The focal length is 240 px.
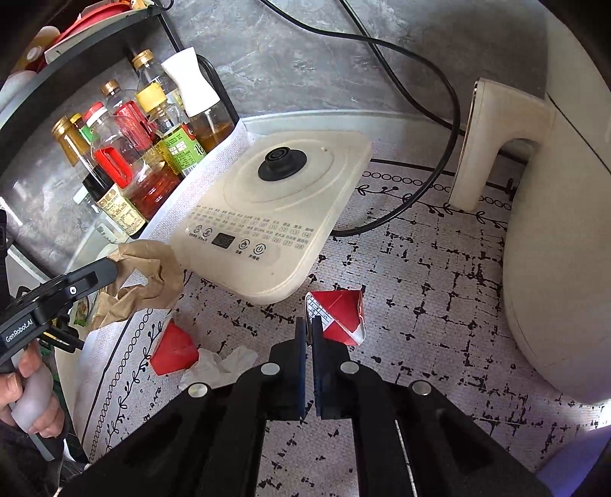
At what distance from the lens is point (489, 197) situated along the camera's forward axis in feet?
0.59

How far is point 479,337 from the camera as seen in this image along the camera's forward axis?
0.409ft

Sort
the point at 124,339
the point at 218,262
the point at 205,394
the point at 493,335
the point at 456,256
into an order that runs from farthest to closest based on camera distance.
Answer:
the point at 124,339 → the point at 218,262 → the point at 456,256 → the point at 493,335 → the point at 205,394

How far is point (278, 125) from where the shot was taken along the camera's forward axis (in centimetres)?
29.7

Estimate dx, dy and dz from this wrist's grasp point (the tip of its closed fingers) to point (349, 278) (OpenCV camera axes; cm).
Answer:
(3.3, -2.4, 5.1)

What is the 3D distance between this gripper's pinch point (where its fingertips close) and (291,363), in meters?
0.04

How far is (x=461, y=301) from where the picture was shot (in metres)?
0.14

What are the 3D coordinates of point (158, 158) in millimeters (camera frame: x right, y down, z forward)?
(-202, -142, 253)

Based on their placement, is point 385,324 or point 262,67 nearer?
point 385,324

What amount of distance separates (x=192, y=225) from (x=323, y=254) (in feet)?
0.48

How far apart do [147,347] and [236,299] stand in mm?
123

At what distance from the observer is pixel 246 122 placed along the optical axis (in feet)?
1.03

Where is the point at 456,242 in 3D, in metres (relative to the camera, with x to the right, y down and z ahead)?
(0.128, -0.017, 0.169)

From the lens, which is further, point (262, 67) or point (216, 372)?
point (262, 67)

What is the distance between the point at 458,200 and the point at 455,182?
18mm

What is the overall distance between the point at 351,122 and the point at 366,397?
0.28 metres

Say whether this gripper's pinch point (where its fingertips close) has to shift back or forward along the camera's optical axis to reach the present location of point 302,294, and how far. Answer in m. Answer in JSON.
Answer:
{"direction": "forward", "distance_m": 0.056}

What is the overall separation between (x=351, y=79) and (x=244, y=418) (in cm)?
30.0

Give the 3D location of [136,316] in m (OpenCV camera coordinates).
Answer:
(-0.204, 0.066, 0.225)

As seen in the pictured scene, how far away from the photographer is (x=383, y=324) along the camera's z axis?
154 mm

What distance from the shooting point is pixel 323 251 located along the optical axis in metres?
0.20

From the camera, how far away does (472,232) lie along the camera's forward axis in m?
0.17

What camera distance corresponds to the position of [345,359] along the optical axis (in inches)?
3.40

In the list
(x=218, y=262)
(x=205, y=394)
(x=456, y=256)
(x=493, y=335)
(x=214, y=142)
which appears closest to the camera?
(x=205, y=394)

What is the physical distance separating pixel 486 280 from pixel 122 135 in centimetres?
43.5

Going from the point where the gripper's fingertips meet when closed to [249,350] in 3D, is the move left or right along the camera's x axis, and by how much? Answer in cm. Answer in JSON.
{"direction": "left", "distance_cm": 4.1}

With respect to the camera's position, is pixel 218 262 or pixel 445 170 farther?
pixel 445 170
